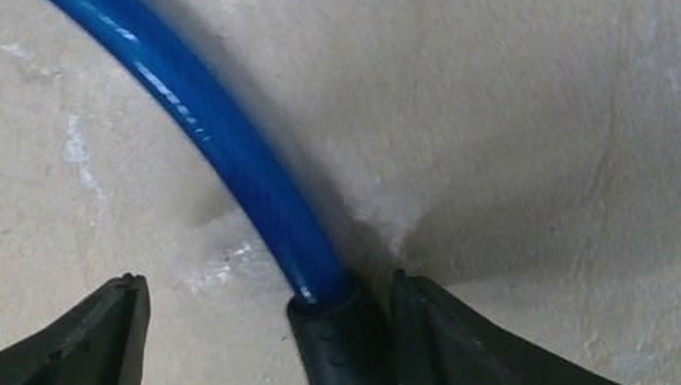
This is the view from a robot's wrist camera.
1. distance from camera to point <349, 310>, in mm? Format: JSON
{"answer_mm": 152}
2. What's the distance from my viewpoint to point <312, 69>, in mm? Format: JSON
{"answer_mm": 140}
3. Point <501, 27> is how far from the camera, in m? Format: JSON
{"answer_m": 0.130}
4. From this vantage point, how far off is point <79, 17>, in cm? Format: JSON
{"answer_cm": 13.6}
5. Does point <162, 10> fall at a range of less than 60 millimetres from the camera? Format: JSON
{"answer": false}
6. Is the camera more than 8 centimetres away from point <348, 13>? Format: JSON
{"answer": true}
